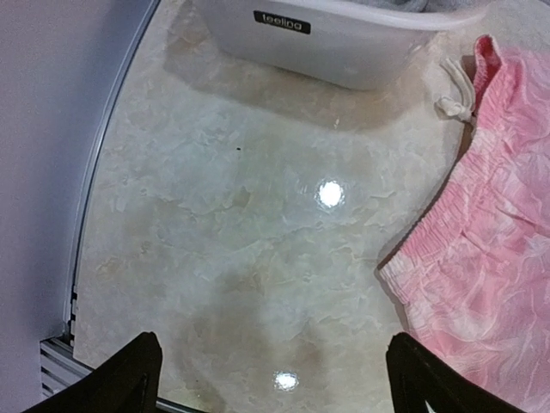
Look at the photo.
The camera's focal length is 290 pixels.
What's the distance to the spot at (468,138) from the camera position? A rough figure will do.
11 in
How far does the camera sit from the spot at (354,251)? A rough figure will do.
11 in
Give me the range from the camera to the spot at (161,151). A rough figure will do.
12 in
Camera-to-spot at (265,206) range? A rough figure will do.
11 in
